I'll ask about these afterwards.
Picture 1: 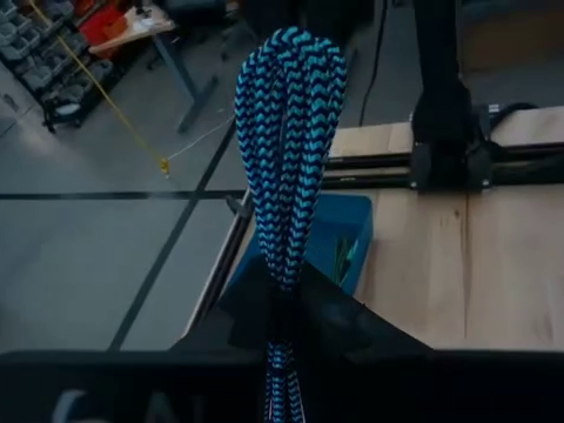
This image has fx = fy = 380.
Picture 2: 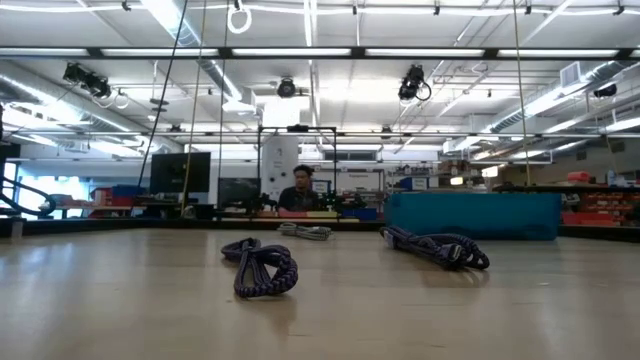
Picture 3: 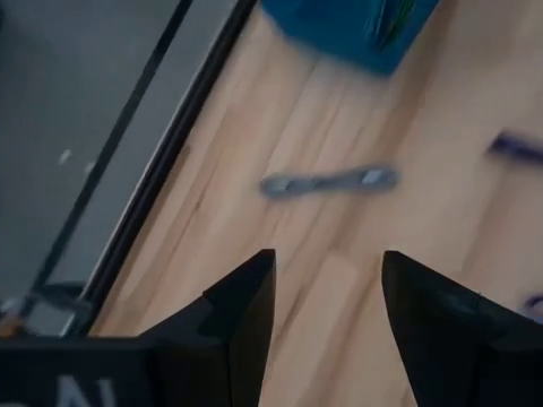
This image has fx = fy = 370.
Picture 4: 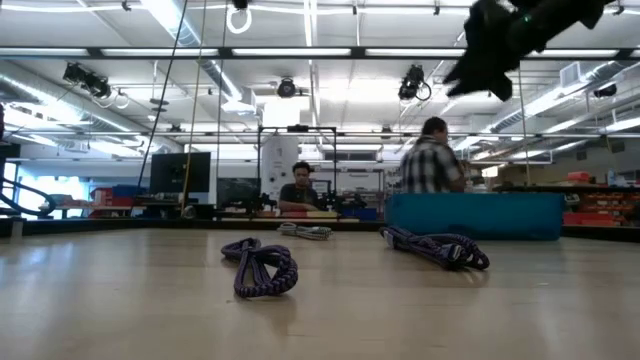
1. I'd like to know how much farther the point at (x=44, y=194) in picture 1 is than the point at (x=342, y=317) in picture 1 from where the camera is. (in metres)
3.06 m.
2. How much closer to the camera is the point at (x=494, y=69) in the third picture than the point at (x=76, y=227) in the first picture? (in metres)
2.22 m.
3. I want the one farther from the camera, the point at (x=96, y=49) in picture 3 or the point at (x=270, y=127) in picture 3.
The point at (x=96, y=49) in picture 3.
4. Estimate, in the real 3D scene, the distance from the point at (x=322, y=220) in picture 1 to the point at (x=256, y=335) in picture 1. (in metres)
0.67 m.
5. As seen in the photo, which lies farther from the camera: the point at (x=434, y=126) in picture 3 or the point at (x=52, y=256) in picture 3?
The point at (x=52, y=256) in picture 3.
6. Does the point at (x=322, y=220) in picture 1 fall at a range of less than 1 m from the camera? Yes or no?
Yes.
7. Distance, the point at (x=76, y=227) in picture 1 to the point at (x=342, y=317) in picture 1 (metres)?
2.95 m.
